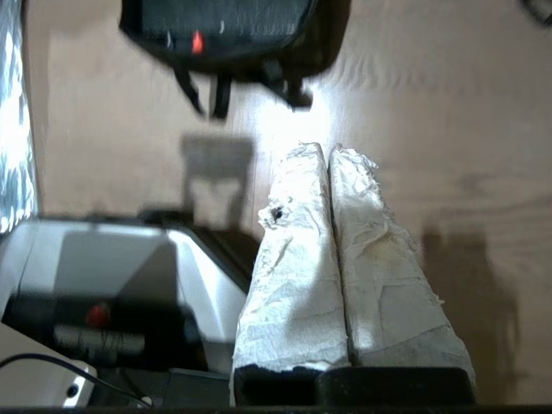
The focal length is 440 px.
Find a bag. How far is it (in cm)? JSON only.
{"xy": [233, 13], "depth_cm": 64.4}
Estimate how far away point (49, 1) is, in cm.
84.5
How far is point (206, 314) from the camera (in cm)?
56.7
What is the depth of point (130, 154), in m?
0.838
